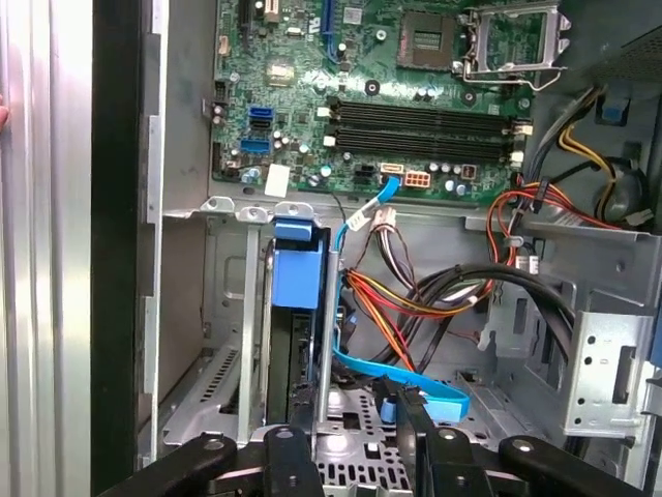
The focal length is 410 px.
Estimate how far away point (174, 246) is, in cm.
26.1
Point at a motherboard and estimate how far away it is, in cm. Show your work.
Location: (345, 93)
Edge pixels: (215, 92), (531, 103)
Size in pixels = sqrt((531 - 215)^2 + (103 - 92)^2) = 316 px
Actual size: about 24.3 cm
Depth = focal length * actual size / size in pixels = 410 * 24.3 / 316 = 31.5 cm
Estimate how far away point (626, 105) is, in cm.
32.8
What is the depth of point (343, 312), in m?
0.327
